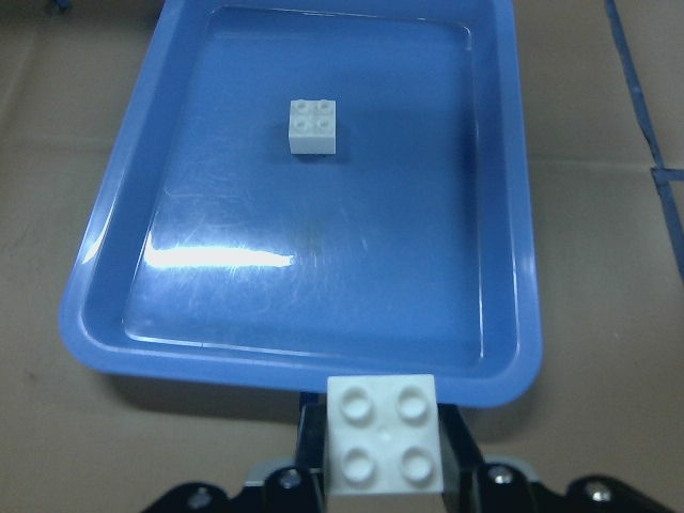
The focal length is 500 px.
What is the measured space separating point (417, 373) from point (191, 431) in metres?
0.129

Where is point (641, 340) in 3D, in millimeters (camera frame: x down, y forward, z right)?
(51, 300, 180)

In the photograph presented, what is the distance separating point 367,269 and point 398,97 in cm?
14.5

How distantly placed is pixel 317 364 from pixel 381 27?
28.8 cm

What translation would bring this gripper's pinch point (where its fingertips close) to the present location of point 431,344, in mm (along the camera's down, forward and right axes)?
(-5, 136, 40)

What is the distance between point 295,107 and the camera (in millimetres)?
345

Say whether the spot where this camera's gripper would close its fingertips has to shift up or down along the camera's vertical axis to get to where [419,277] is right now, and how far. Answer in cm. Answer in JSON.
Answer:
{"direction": "up", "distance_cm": 4.4}

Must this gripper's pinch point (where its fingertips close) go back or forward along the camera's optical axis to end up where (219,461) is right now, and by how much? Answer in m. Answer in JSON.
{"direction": "forward", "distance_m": 0.109}

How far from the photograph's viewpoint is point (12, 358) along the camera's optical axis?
0.291 m

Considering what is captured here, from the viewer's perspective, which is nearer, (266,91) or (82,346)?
(82,346)

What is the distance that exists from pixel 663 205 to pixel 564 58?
143mm

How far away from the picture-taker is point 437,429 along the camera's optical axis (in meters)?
0.142

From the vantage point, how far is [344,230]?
0.328 meters

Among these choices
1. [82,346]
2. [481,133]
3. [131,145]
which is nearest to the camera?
[82,346]

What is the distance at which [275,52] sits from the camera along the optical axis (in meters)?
0.396

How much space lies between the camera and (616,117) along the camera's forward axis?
0.372 m

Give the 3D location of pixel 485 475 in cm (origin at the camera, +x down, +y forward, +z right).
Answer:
(5.0, 11.3, 3.2)

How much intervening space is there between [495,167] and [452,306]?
0.320 feet

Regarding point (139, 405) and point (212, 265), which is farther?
point (212, 265)

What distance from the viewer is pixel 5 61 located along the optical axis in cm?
39.0

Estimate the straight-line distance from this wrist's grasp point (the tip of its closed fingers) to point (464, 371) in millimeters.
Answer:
132

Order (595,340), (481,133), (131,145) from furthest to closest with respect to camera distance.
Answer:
(481,133) > (131,145) > (595,340)

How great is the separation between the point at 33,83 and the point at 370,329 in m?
0.321

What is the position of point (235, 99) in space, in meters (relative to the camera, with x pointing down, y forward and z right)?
(-0.118, 0.375, -0.082)

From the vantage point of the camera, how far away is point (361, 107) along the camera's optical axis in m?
0.372

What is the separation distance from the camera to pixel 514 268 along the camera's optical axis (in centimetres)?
28.5

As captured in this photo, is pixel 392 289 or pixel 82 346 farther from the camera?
pixel 392 289
